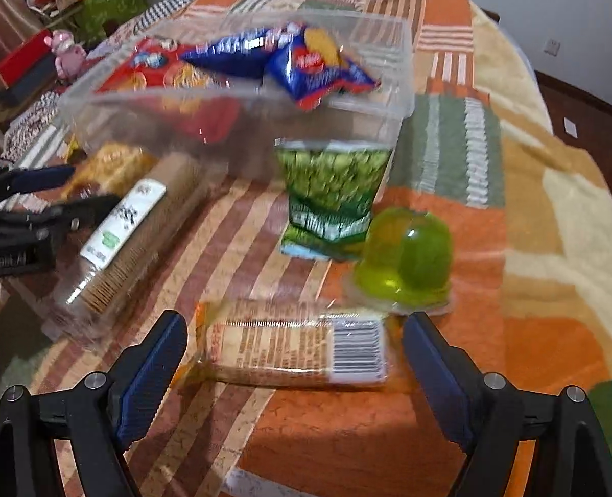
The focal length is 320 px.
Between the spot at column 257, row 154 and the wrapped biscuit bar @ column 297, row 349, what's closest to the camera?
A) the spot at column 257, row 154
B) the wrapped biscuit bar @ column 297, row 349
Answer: B
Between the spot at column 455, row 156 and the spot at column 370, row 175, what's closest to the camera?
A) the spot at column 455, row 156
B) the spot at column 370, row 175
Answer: B
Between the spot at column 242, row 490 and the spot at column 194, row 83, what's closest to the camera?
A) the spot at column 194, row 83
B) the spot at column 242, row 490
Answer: B
